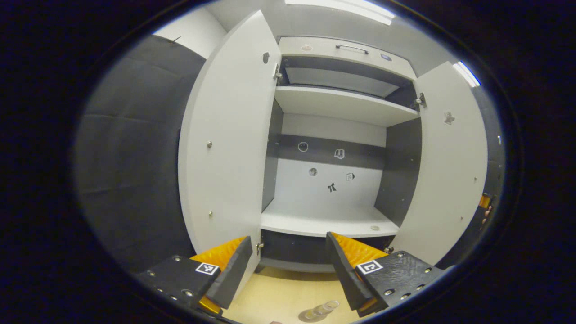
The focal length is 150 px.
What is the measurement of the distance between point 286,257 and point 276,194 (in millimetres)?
339

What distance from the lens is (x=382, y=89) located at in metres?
0.471

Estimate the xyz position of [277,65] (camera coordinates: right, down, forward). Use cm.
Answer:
(-3.1, -34.3, 33.7)

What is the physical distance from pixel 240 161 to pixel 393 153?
60.5 cm

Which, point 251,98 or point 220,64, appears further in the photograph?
point 251,98

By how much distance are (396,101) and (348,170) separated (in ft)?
1.456

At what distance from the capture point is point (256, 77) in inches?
9.28

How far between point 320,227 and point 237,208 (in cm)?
29.2

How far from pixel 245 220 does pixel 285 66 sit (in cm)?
61.3

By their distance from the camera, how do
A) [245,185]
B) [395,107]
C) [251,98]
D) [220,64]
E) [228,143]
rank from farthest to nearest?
[395,107] > [245,185] > [251,98] > [228,143] > [220,64]

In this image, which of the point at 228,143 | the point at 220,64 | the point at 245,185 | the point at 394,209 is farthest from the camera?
the point at 394,209

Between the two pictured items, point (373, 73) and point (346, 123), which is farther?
point (346, 123)

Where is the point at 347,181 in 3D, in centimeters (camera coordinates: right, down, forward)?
(27.7, 8.9, 62.5)

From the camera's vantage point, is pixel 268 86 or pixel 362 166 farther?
pixel 362 166

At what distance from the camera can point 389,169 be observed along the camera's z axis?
1.713ft

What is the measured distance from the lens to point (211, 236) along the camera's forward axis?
0.165m

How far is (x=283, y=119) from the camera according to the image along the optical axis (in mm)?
639

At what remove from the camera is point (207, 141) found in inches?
5.93

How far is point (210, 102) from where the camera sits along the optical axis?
0.138 metres

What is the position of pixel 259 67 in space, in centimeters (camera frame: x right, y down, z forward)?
(-5.9, -23.6, 23.8)

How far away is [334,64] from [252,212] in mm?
610

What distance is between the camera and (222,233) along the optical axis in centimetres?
19.6

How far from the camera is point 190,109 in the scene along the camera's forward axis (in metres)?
0.114
